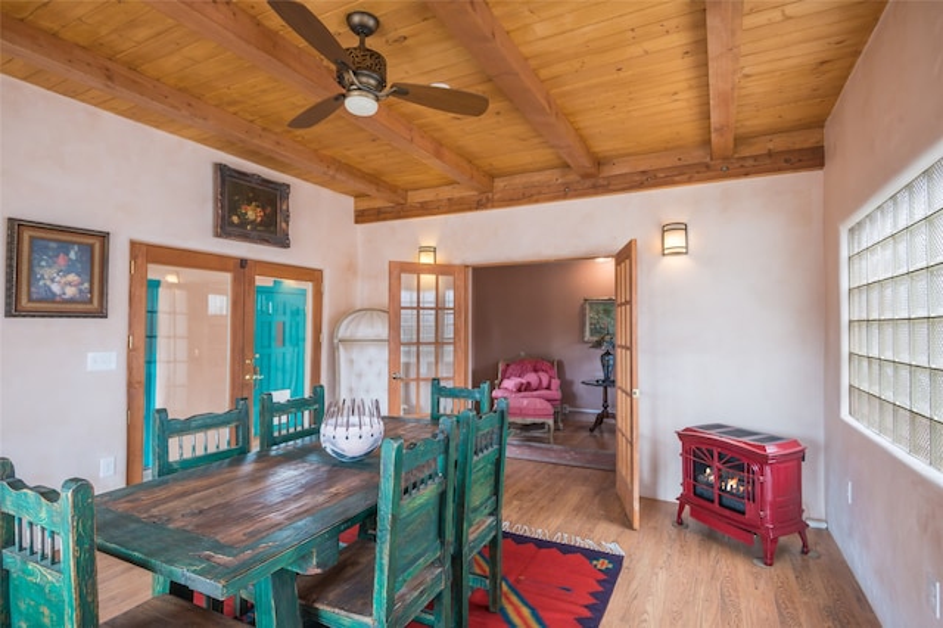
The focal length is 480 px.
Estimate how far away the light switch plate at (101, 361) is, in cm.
326.0
